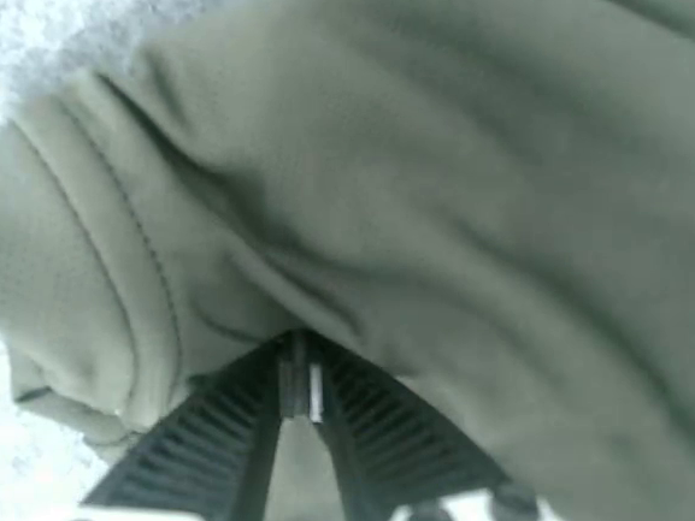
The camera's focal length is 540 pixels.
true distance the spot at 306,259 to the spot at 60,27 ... 7.3cm
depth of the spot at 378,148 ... 13.2cm
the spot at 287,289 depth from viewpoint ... 14.0cm
